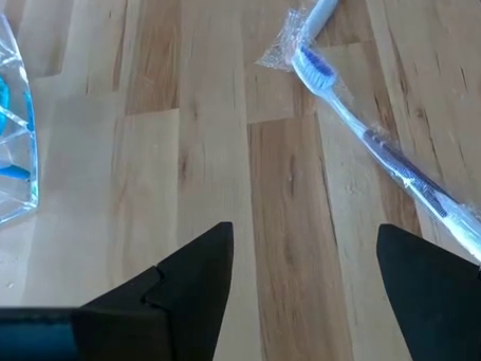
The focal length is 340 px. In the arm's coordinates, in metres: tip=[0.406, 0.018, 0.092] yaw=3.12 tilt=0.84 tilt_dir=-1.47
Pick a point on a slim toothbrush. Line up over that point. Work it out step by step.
Slim toothbrush: pixel (315, 71)
Where the gripper would land: (314, 290)
Offset right in the picture ~ 0.009 m
Offset up in the picture ~ 0.114 m
Picture right, in the arm's axes = (cos(yaw), sin(yaw)) = (cos(3.12), sin(3.12)) = (-1.000, 0.022)
Picture up, in the arm's axes = (-sin(yaw), cos(yaw)) = (-0.022, -1.000)
Move = offset right * picture right + offset up * picture up = 0.009 * (-1.000, 0.022) + 0.114 * (-0.022, -1.000) = (-0.012, -0.114) m
Target = tip + move = (0.406, 0.018) + (-0.012, -0.114) = (0.394, -0.096) m
Distance to move = sqrt((-0.012)**2 + (-0.114)**2) = 0.115 m
Lined up already (within 0.02 m)? 0.115 >= 0.02, so no
